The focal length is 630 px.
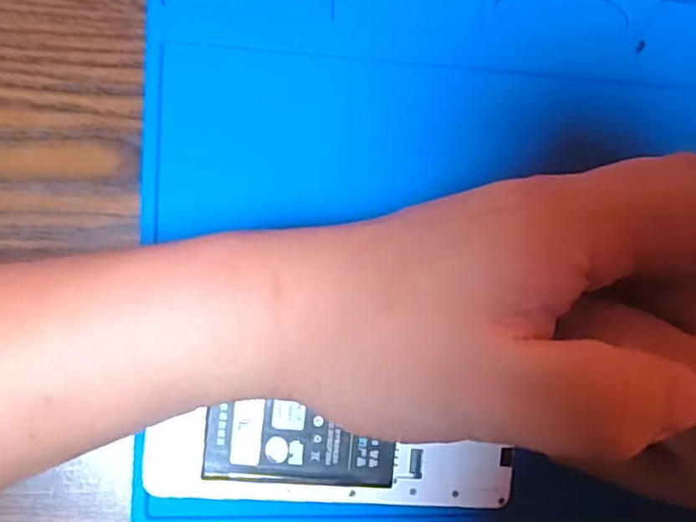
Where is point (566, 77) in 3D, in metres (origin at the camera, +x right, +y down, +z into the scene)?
(0.090, -0.075, 0.258)

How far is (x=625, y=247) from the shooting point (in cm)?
15.1

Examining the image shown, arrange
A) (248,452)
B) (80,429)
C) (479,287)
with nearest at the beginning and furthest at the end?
1. (479,287)
2. (80,429)
3. (248,452)

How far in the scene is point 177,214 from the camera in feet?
0.827

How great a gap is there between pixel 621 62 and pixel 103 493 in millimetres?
270

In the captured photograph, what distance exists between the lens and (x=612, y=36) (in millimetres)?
259

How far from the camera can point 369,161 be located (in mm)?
257

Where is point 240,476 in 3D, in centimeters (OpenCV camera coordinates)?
(-4.1, 8.3, 24.3)

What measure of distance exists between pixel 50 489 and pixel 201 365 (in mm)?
124

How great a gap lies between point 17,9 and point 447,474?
239 millimetres

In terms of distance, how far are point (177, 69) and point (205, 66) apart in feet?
0.034

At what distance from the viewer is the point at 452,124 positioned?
256mm

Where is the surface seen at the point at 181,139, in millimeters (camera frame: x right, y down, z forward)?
(-63, -46, 254)

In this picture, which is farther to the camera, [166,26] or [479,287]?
[166,26]

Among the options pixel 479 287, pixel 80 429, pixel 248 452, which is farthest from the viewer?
pixel 248 452

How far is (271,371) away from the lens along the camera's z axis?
16.6cm

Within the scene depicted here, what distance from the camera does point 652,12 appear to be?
0.863 feet

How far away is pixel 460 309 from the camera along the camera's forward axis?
14.4cm

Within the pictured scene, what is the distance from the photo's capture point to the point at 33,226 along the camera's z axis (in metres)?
0.253

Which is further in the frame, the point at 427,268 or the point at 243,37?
the point at 243,37

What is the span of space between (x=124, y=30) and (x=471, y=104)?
0.136m

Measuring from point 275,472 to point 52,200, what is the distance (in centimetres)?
13.3

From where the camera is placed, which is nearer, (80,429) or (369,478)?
(80,429)
